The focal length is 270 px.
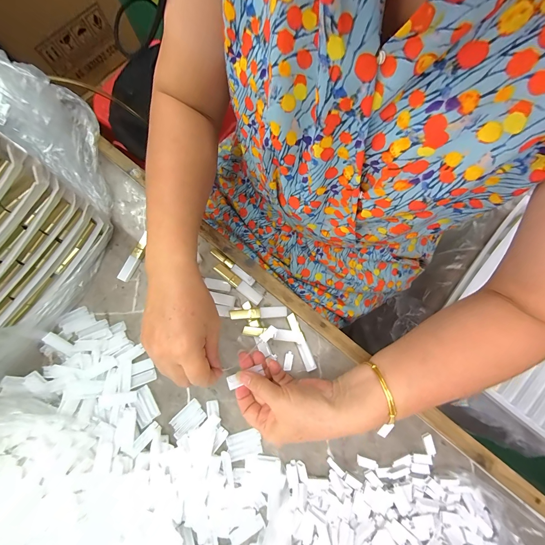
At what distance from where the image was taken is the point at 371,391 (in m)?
0.251

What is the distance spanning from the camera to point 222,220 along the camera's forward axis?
17.59 inches

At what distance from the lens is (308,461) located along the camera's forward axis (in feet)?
1.078

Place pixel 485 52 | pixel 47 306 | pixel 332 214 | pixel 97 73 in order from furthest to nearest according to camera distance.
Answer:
1. pixel 97 73
2. pixel 47 306
3. pixel 332 214
4. pixel 485 52

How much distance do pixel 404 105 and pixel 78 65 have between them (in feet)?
3.068

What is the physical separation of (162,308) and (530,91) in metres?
0.288

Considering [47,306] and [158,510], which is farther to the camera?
[47,306]

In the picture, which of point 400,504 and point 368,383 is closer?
point 368,383

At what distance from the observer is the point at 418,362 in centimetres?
25.0

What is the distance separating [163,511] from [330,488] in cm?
19.0

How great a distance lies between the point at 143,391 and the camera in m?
0.342

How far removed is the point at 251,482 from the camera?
0.316 meters

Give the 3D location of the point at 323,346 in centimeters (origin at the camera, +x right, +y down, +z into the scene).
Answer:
(6.9, 9.9, 35.7)

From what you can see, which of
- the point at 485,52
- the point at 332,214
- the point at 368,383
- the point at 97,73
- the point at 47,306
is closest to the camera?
the point at 485,52

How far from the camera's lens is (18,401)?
1.002 ft

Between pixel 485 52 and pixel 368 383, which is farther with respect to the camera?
pixel 368 383

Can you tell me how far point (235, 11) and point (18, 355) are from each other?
0.432m

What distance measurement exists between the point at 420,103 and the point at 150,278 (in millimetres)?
253

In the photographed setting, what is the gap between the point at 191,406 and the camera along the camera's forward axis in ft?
1.102

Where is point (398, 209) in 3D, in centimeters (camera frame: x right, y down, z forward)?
(11.0, -5.5, 23.1)

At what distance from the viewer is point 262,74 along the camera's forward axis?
0.718ft

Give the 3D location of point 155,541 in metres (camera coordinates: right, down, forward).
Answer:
(-0.128, 0.295, 0.291)

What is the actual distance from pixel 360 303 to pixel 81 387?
41.2 cm
